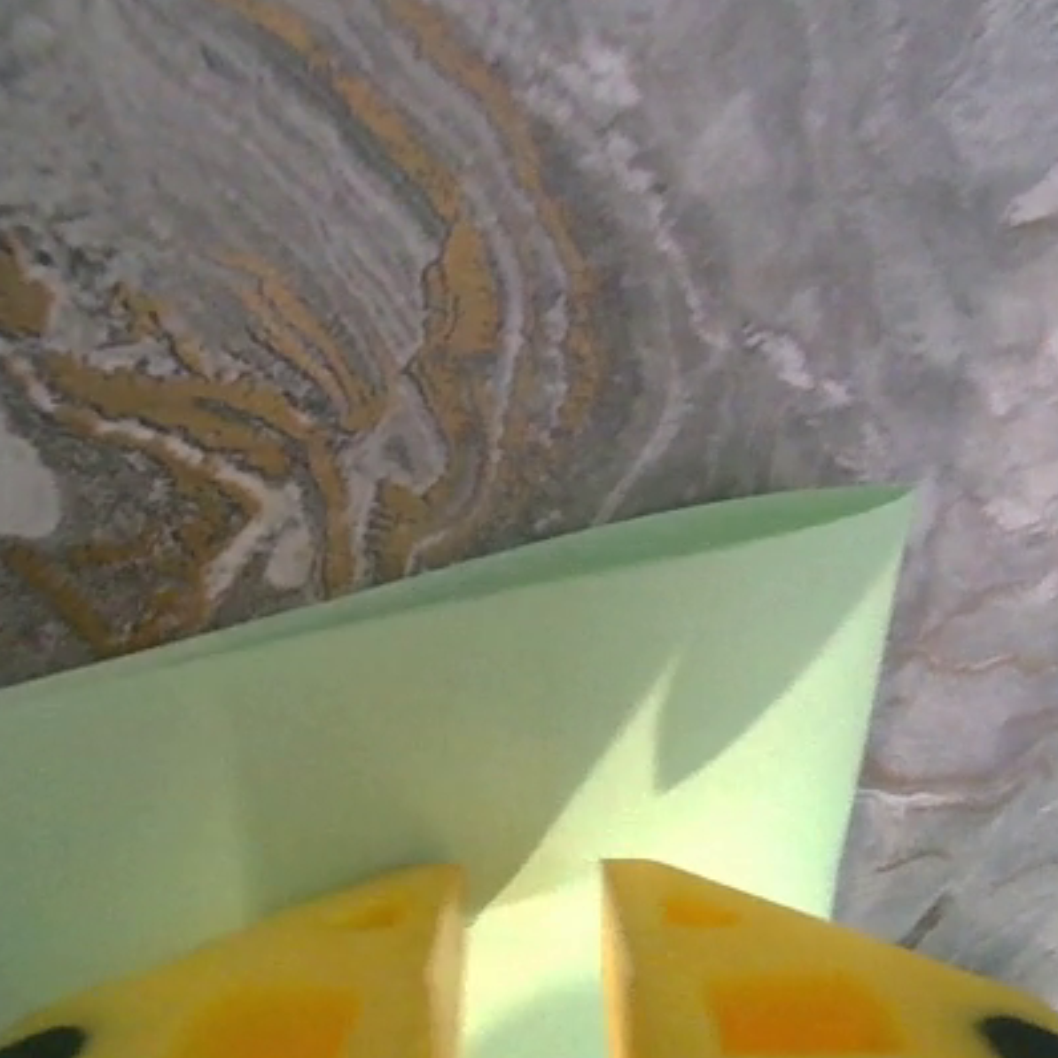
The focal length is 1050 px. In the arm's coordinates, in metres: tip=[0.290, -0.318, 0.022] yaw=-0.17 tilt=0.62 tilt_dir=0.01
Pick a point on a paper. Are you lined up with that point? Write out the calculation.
Paper: pixel (647, 684)
Where the gripper would land if it went straight down: (494, 887)
Gap right in the image ≈ 0.017 m
Gap up in the image ≈ 0.016 m
Image right, in the arm's axes = (cos(yaw), sin(yaw)) = (cos(-0.17), sin(-0.17)) = (0.986, -0.169)
Image up, in the arm's axes = (-sin(yaw), cos(yaw)) = (0.169, 0.986)
Move = gap right * image right + gap up * image up = 0.017 * (0.986, -0.169) + 0.016 * (0.169, 0.986) = (0.019, 0.013) m
Target = tip + move = (0.290, -0.318) + (0.019, 0.013) = (0.309, -0.305) m
Distance to move = sqrt(0.019^2 + 0.013^2) = 0.023 m
Lined up (within 0.02 m)? 0.023 >= 0.02, so no
